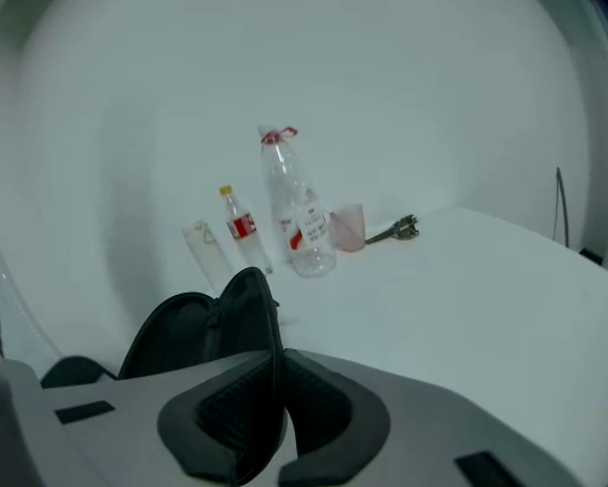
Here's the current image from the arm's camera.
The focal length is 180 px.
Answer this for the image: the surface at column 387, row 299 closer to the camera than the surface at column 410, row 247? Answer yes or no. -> yes
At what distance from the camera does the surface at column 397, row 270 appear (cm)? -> ~32.6cm
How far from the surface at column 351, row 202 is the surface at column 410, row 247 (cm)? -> ~17.7cm
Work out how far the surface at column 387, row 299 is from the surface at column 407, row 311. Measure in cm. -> ~4.0cm
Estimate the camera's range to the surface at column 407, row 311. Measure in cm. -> ~23.9cm
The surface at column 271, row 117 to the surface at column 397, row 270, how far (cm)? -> ~42.7cm
